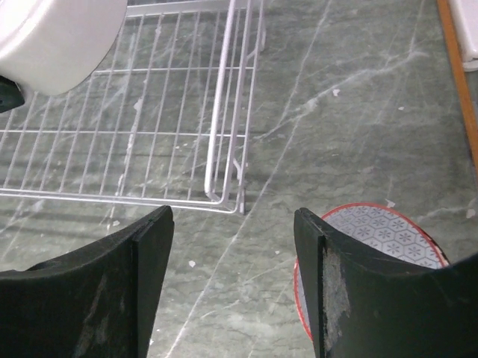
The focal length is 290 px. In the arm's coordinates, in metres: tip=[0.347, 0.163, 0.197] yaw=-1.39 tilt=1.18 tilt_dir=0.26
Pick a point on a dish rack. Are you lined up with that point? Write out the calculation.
Dish rack: at (151, 132)
Going straight down, the gripper lands at: (275, 238)
Offset right in the image ≈ -0.158 m
Offset up in the image ≈ 0.140 m
Image right, in the arm's axes = (cos(yaw), sin(yaw)) = (cos(-1.39), sin(-1.39)) = (0.180, -0.984)
Image up, in the arm's axes = (-sin(yaw), cos(yaw)) = (0.984, 0.180)
Move = offset right · image right + offset up · image up = -0.158 · (0.180, -0.984) + 0.140 · (0.984, 0.180) = (0.109, 0.181) m
Goal = tip + move = (0.347, 0.163) + (0.109, 0.181) = (0.456, 0.344) m
Length of the move = √(0.109² + 0.181²) = 0.211 m
Lined up (within 0.02 m)? 0.211 ≥ 0.02, so no
